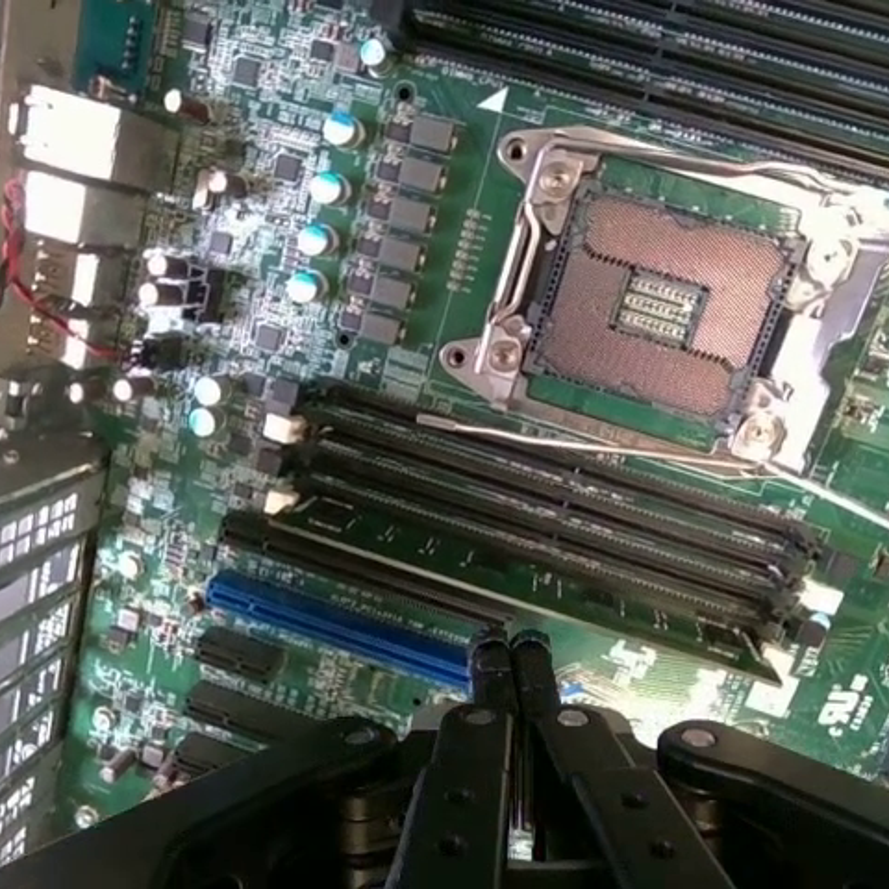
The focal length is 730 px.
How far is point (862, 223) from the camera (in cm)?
17.7
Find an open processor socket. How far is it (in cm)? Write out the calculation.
Location: (651, 308)
Opposite edges: (506, 258), (854, 329)
Size in the image = √((854 - 506)² + (329 - 258)²) = 355 px
True size ≈ 8.6 cm
Depth = focal length · true size / size in the image = 730 · 8.6 / 355 = 17.7 cm
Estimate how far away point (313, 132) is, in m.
0.193
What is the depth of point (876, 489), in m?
0.192
